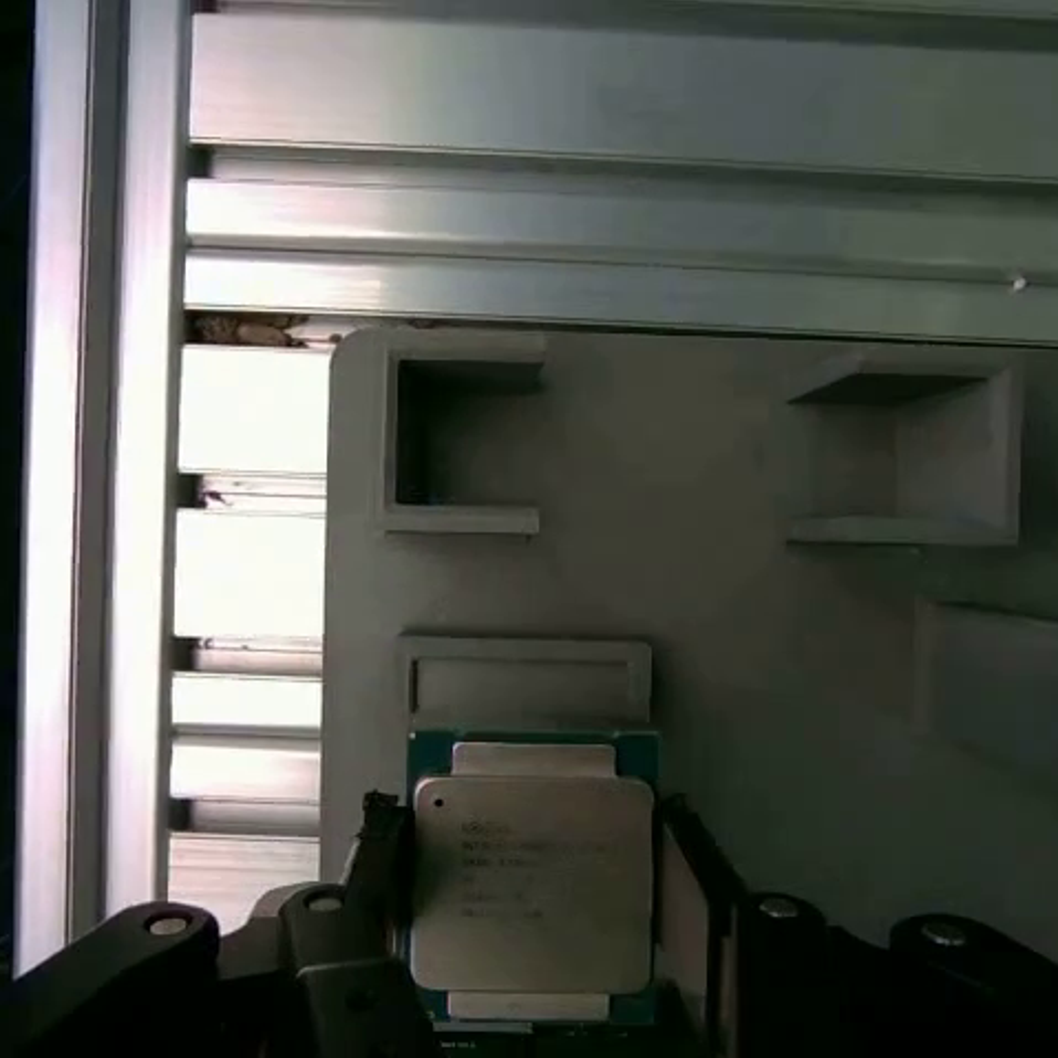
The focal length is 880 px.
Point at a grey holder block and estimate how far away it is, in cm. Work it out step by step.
Pixel: (915, 429)
Edge pixels: (807, 448), (1019, 448)
Size in pixels = 1019 - 807 = 212 px
Physical size ≈ 4.7 cm
Distance from the camera = focal length · physical size / size in pixels = 880 · 4.7 / 212 = 19.5 cm
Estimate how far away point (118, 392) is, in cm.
21.2
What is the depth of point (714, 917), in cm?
11.7
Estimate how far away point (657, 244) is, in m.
0.211
